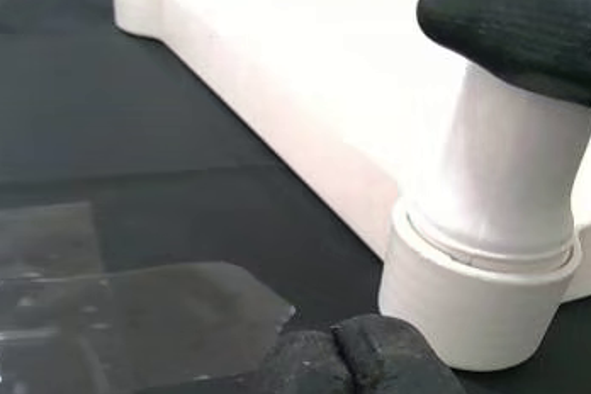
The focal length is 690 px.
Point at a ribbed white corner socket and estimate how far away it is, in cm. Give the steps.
Pixel: (483, 320)
Edges: (384, 274), (555, 312)
Apparent size = √((555 − 384)² + (312 − 274)²) = 175 px
Physical size ≈ 4.6 cm
Depth = focal length × physical size ÷ apparent size = 690 × 4.6 ÷ 175 = 18.1 cm
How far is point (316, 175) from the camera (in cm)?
26.0
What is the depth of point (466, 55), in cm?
13.9
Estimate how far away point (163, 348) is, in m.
0.19
